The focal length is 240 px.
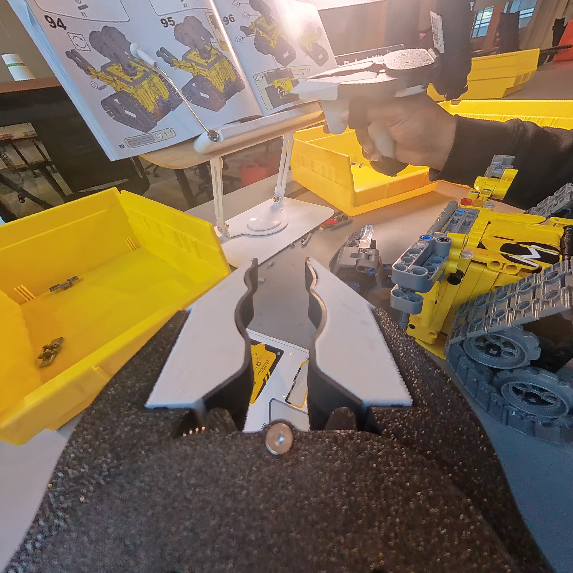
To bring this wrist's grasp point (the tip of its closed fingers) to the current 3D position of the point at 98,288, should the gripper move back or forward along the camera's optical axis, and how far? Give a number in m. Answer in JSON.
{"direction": "forward", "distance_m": 0.202}

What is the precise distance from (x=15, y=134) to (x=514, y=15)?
5.72 metres

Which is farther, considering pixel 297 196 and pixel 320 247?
pixel 297 196

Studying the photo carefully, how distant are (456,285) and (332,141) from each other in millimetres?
560

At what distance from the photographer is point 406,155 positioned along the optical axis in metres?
0.31

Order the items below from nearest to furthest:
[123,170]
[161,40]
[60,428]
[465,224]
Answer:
1. [465,224]
2. [60,428]
3. [161,40]
4. [123,170]

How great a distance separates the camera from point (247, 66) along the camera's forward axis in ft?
0.93

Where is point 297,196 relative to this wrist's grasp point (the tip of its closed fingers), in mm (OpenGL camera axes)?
(23, 186, -381)

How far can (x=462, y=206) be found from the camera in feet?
0.66

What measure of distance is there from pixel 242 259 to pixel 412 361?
315 mm

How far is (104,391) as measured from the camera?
0.07m

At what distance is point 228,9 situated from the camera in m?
0.27

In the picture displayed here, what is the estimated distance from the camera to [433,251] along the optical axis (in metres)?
0.13

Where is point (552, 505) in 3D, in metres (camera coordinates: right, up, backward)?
(0.149, -0.123, -0.135)

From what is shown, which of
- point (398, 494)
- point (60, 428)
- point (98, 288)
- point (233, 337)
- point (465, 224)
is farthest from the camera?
point (98, 288)

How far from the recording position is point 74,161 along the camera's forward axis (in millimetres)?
1634

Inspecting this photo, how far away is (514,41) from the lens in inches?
81.67

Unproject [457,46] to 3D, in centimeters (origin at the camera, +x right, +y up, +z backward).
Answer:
(16.8, 23.6, -23.7)

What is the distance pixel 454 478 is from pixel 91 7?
0.37 m

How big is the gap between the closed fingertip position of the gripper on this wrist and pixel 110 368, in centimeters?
17.4

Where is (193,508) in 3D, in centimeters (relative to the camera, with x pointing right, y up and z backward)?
(-1.6, -3.9, -4.3)

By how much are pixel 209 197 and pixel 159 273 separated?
2.16 meters

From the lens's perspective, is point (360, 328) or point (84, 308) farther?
point (84, 308)

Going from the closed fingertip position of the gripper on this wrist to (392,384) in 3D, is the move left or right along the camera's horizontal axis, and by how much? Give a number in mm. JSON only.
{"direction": "right", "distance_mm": 30}

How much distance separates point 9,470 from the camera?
185 mm

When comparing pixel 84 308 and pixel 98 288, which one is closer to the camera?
pixel 84 308

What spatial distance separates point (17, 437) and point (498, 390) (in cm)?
34.1
